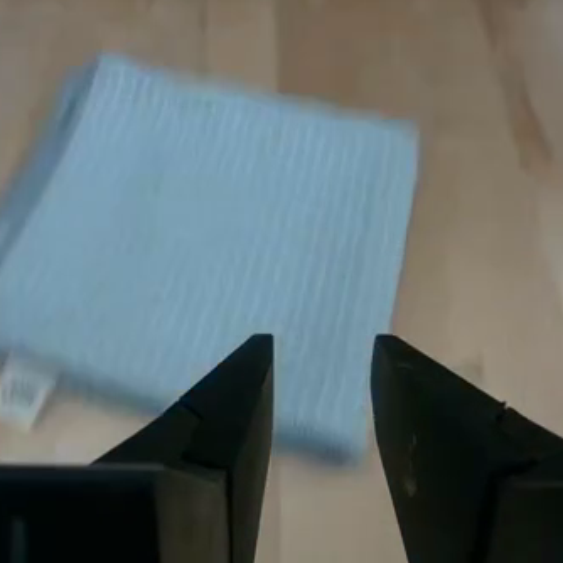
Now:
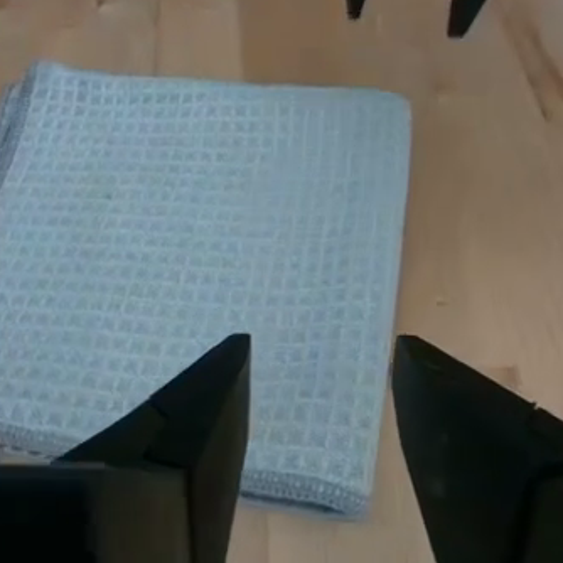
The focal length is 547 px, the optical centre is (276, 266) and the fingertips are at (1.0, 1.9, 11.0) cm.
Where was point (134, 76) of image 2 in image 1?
[182, 78]
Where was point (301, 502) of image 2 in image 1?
[305, 450]
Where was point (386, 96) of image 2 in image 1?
[400, 132]
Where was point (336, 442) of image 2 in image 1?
[338, 406]
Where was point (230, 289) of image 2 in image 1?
[259, 280]
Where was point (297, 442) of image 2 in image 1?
[307, 404]
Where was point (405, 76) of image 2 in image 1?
[414, 111]
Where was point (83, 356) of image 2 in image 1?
[135, 318]
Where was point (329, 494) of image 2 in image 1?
[328, 445]
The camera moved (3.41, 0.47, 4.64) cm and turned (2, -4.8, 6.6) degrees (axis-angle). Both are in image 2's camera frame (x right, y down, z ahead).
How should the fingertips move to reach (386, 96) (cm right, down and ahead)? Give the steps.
In image 1: (400, 132)
Lens distortion: small
Corrected for the turn = (400, 132) rotated by (-2, 4.8, -6.6) degrees = (432, 133)
Disparity in x = 432 − 386 = 46 px
Pixels from centre = 432 − 276 = 156 px
Depth = (focal length × move right − pixels from centre × move ahead) ÷ disparity = (547 × 3.41 − 156 × 4.64) ÷ 46 = (1865.27 − 723.84) ÷ 46 = 1141.43 ÷ 46 = 24.8 cm
Right of the camera = (x − centre x) × depth ÷ focal length = (386 − 276) × 24.8 ÷ 547 = 5.0 cm
Down from the camera = (y − centre y) × depth ÷ focal length = (96 − 266) × 24.8 ÷ 547 = -7.7 cm
From the fingertips = (right, down, depth) − fingertips = (5.0, -7.7, 24.8) − (1.0, 1.9, 11.0) = (4.0, -9.6, 13.8) cm
Is that point where the fingertips would close? no
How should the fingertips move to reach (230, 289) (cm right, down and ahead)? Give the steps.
In image 1: (259, 280)
Lens distortion: small
Corrected for the turn = (259, 280) rotated by (-2, 4.8, -6.6) degrees = (308, 298)
Disparity in x = 308 − 230 = 78 px
Pixels from centre = 308 − 276 = 32 px
Depth = (focal length × move right − pixels from centre × move ahead) ÷ disparity = (547 × 3.41 − 32 × 4.64) ÷ 78 = (1865.27 − 148.48) ÷ 78 = 1716.79 ÷ 78 = 22.0 cm
Right of the camera = (x − centre x) × depth ÷ focal length = (230 − 276) × 22.0 ÷ 547 = -1.9 cm
Down from the camera = (y − centre y) × depth ÷ focal length = (289 − 266) × 22.0 ÷ 547 = 0.9 cm
From the fingertips = (right, down, depth) − fingertips = (-1.9, 0.9, 22.0) − (1.0, 1.9, 11.0) = (-2.9, -1.0, 11.0) cm
Is that point where the fingertips would close? no
